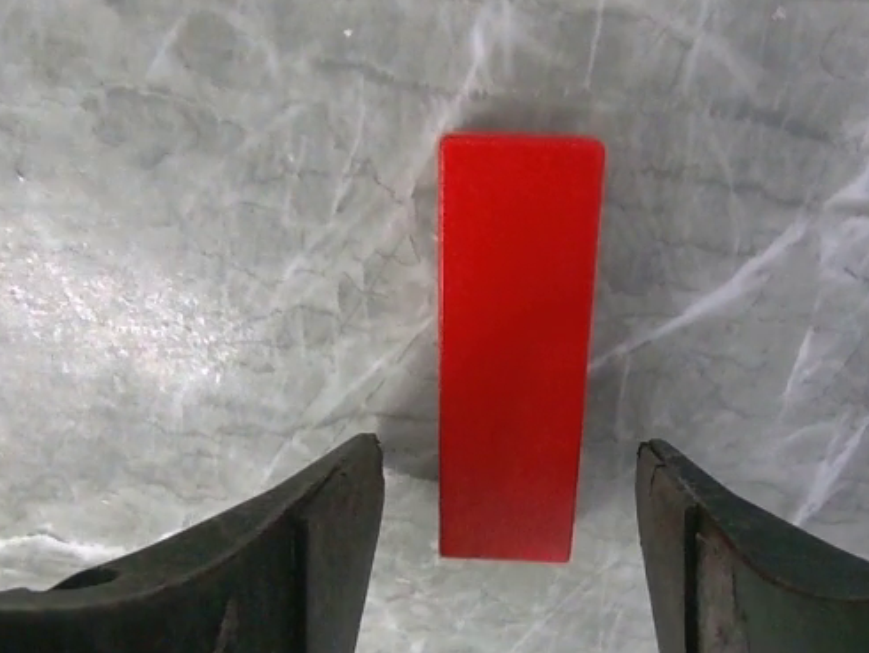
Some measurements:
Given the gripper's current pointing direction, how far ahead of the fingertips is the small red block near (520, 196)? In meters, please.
~0.015 meters
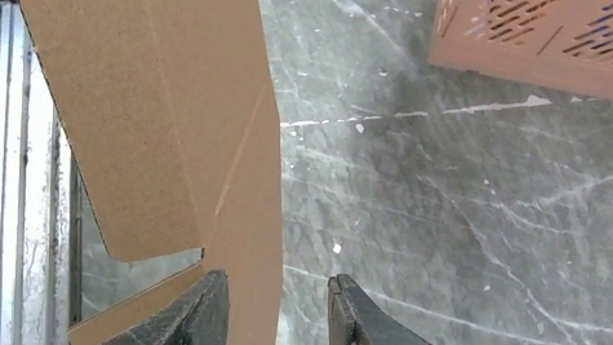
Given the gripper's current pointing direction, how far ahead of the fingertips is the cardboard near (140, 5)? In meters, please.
~0.028 meters
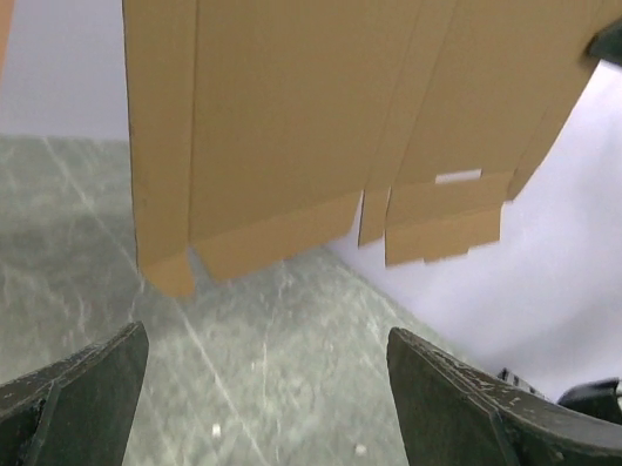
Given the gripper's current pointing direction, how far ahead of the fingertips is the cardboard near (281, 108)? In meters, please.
~0.115 meters
